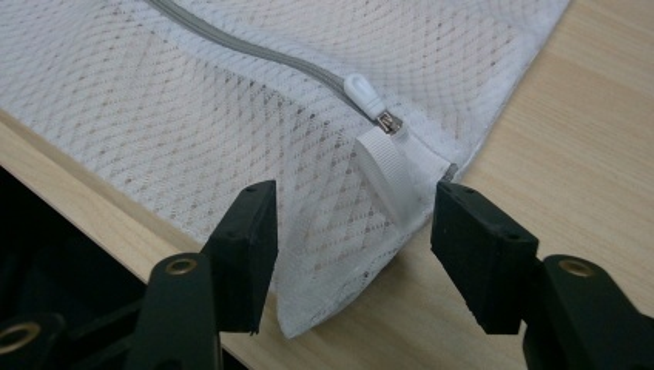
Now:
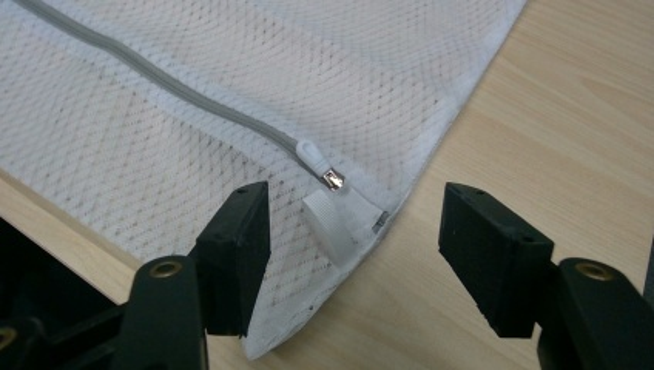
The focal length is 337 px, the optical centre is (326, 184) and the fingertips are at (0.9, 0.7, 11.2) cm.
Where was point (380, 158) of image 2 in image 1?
[443, 103]
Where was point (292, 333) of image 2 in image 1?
[342, 306]
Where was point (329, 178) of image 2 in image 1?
[384, 121]
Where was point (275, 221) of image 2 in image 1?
[319, 169]
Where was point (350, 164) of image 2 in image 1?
[409, 106]
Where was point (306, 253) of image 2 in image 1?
[358, 207]
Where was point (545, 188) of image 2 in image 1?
[652, 145]
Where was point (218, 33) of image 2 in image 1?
out of view
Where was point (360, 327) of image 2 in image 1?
[424, 304]
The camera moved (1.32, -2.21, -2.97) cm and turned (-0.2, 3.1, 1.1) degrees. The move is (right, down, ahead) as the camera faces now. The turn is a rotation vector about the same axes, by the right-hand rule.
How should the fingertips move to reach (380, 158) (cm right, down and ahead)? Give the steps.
In image 1: (443, 103)
Lens distortion: small
Corrected for the turn = (443, 103) rotated by (0.2, -3.1, -1.1) degrees = (421, 101)
Shift in y = 101 - 158 = -57 px
Pixels from centre = 101 - 184 = -83 px
Depth = (focal length * move down - pixels from centre * move ahead) / shift = (337 * (-2.21) - (-83) * (-2.97)) / (-57) = (-744.77 - 246.51) / (-57) = -991.28 / (-57) = 17.4 cm
Right of the camera = (x - centre x) * depth / focal length = (380 - 326) * 17.4 / 337 = 2.8 cm
Down from the camera = (y - centre y) * depth / focal length = (158 - 184) * 17.4 / 337 = -1.3 cm
Offset = (right, down, depth) - fingertips = (2.8, -1.3, 17.4) - (0.9, 0.7, 11.2) = (1.9, -2.0, 6.2) cm
Would the fingertips close on that exact spot? no
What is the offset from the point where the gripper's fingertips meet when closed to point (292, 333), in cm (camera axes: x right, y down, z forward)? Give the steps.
In image 1: (342, 306)
Lens distortion: small
Corrected for the turn = (342, 306) rotated by (0.2, -3.1, -1.1) degrees = (326, 304)
Shift in x = 326 - 292 = 34 px
Pixels from centre = 326 - 326 = 0 px
Depth = (focal length * move right - pixels from centre * move ahead) / shift = (337 * 1.32 - 0 * (-2.97)) / 34 = (444.84 - 0) / 34 = 444.84 / 34 = 13.1 cm
Right of the camera = (x - centre x) * depth / focal length = (292 - 326) * 13.1 / 337 = -1.3 cm
Down from the camera = (y - centre y) * depth / focal length = (333 - 184) * 13.1 / 337 = 5.8 cm
Offset = (right, down, depth) - fingertips = (-1.3, 5.8, 13.1) - (0.9, 0.7, 11.2) = (-2.2, 5.1, 1.9) cm
Would the fingertips close on that exact spot? no
